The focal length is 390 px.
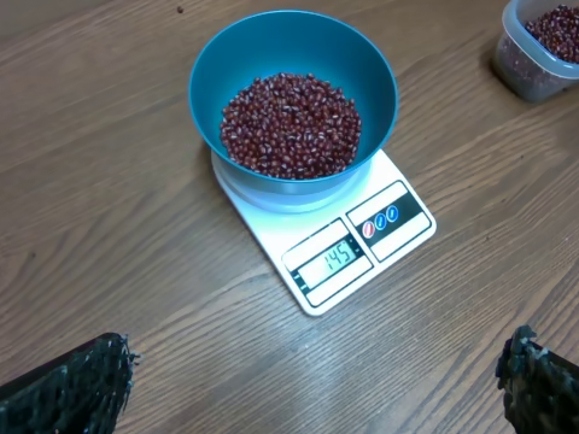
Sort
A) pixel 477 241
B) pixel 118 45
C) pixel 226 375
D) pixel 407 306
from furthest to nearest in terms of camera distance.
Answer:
pixel 118 45
pixel 477 241
pixel 407 306
pixel 226 375

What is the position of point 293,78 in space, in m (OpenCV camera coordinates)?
(0.005, -0.131, 0.374)

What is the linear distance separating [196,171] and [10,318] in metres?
0.199

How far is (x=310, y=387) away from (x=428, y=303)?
5.14 inches

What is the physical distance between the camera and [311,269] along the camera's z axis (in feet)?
1.128

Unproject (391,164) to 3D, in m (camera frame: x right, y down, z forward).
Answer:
(0.101, -0.052, 0.379)

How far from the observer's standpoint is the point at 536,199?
0.394 meters

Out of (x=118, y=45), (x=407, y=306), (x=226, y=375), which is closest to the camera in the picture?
(x=226, y=375)

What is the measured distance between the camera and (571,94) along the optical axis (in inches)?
17.58

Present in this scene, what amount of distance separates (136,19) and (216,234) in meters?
0.285

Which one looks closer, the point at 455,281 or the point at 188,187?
the point at 455,281

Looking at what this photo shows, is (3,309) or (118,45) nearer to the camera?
(3,309)

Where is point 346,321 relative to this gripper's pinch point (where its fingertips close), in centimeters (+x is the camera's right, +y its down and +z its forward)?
(4.5, 5.9, 25.1)

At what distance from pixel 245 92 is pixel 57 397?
330mm

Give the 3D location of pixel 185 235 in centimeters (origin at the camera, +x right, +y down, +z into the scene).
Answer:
(-9.6, 1.7, 37.2)

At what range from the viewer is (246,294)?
13.90 inches

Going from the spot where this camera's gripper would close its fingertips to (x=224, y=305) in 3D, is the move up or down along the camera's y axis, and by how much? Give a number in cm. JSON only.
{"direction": "down", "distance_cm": 4.4}

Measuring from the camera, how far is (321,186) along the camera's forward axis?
30.1 cm

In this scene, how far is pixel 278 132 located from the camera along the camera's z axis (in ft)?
1.149

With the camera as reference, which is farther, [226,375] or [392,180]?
[392,180]

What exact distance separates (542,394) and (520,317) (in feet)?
1.057

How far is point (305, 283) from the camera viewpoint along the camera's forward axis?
340 millimetres

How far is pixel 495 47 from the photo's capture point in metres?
0.470

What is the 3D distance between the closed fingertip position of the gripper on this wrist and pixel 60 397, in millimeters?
53

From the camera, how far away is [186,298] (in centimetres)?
35.1

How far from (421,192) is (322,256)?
0.131 meters

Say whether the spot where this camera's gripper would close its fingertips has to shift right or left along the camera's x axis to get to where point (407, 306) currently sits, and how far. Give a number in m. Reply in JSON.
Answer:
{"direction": "right", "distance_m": 0.101}
